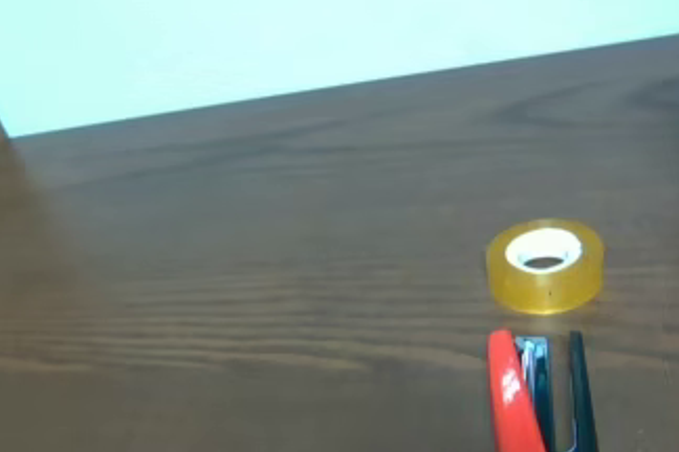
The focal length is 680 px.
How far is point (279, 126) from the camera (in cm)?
58.1
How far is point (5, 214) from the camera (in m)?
0.596
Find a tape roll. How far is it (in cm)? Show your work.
Pixel: (545, 254)
Opposite edges: (487, 266), (602, 266)
Size in pixels = 602 - 487 = 115 px
Real size ≈ 5.3 cm
Distance from the camera = focal length · real size / size in pixels = 680 · 5.3 / 115 = 31.3 cm
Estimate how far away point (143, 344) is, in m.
0.399
